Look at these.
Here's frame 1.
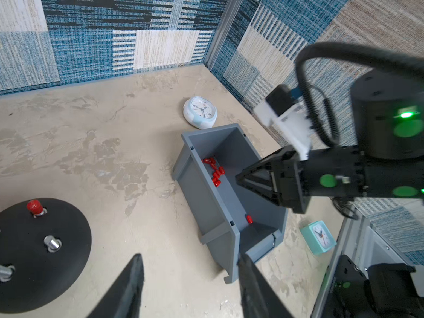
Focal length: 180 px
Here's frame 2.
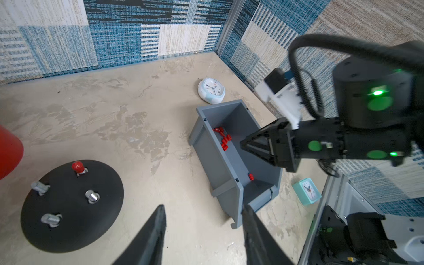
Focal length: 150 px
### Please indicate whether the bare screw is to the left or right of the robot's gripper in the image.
left

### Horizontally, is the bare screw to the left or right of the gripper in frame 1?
left

